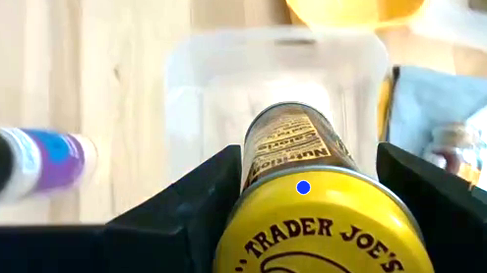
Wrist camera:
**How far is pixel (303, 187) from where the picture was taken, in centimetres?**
That's 6.4 cm.

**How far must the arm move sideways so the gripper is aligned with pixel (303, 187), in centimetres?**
For pixel (303, 187): 0.5 cm left.

